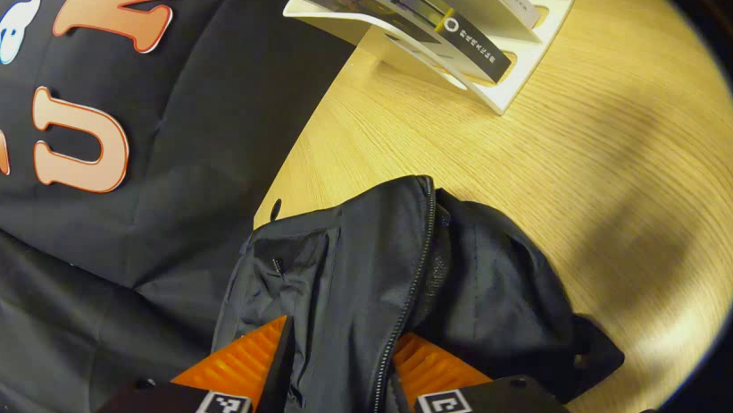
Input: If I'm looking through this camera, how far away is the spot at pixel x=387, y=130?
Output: 35.3 centimeters
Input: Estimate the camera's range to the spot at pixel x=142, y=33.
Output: 33.5 centimeters
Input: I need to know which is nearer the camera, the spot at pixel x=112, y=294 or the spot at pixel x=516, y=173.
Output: the spot at pixel x=516, y=173
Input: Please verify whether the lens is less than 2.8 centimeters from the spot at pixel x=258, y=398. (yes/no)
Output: no
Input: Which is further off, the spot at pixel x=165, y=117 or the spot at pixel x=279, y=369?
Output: the spot at pixel x=165, y=117
